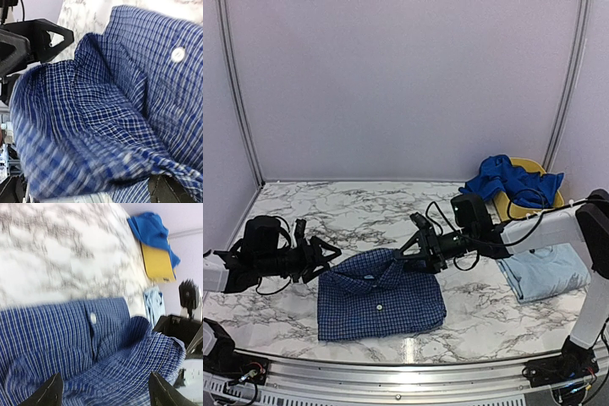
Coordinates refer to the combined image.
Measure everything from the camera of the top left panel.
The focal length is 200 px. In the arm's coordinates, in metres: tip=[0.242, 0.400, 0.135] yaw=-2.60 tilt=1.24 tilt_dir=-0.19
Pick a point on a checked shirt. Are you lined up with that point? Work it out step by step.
Checked shirt: at (157, 100)
Going straight down, the gripper lands at: (115, 181)
Offset right in the picture ≈ -0.028 m, ignoring height (the point only appears right of the landing spot because of the viewpoint)
Offset up in the picture ≈ 0.055 m
Picture right, in the arm's axes = (cos(yaw), sin(yaw)) = (cos(-2.60), sin(-2.60)) = (-0.857, -0.516)
Picture up, in the arm's axes = (-sin(yaw), cos(yaw)) = (0.516, -0.857)
Move = offset right · picture right + offset up · picture up = -0.028 · (-0.857, -0.516) + 0.055 · (0.516, -0.857) = (0.052, -0.033) m
Target = tip + move = (0.242, 0.400) + (0.052, -0.033) = (0.294, 0.367) m
Length of the move = √(0.052² + (-0.033)²) = 0.062 m
Lined up (within 0.02 m)? 0.062 ≥ 0.02, so no
